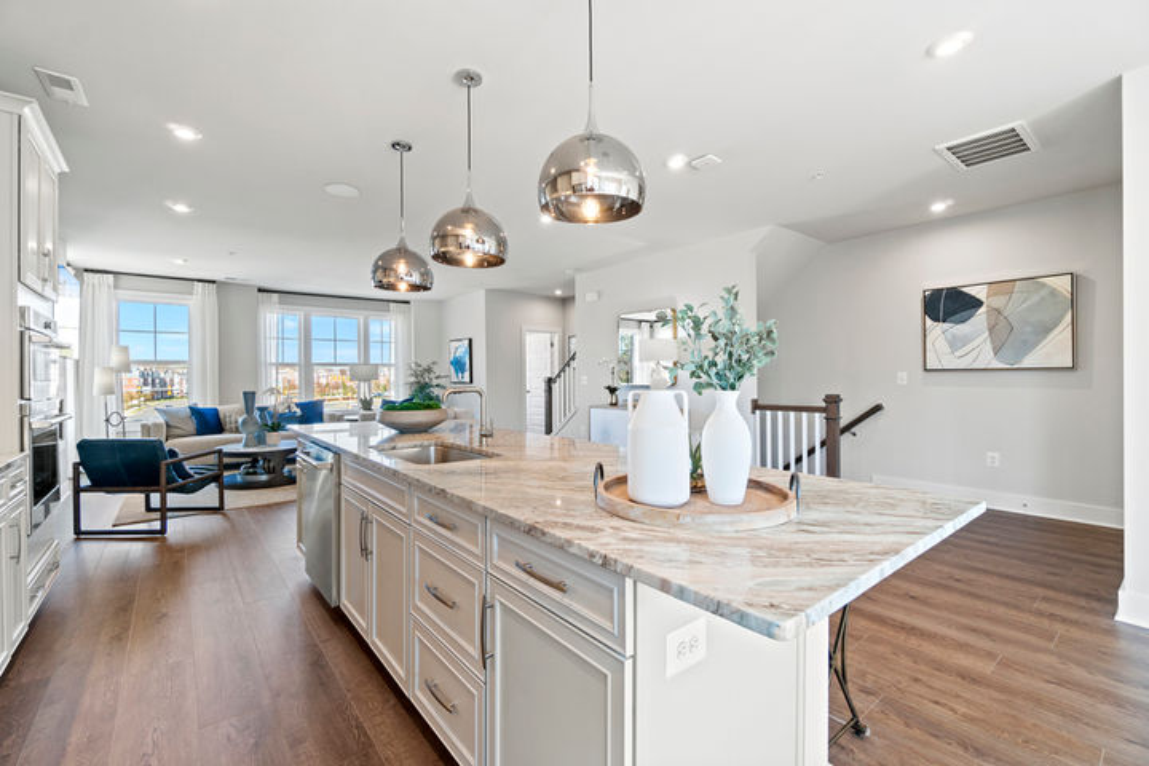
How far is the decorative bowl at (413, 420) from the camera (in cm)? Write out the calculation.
Endpoints: (378, 420), (448, 417)
Real span ~ 38.3 cm
Span in pixels = sqrt((448 - 378)**2 + (420 - 417)**2) = 70 px
Focal length ~ 510 px
Depth = focal length * real span / span in pixels = 510 * 38.3 / 70 = 279.0 cm
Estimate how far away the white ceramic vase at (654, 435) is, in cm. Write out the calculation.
Endpoints: (659, 364), (659, 508)
Real span ~ 33.8 cm
Span in pixels = 508 - 364 = 144 px
Depth = focal length * real span / span in pixels = 510 * 33.8 / 144 = 119.7 cm
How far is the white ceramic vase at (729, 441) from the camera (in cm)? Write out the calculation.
Endpoints: (726, 390), (726, 506)
Real span ~ 27.7 cm
Span in pixels = 506 - 390 = 116 px
Depth = focal length * real span / span in pixels = 510 * 27.7 / 116 = 121.8 cm
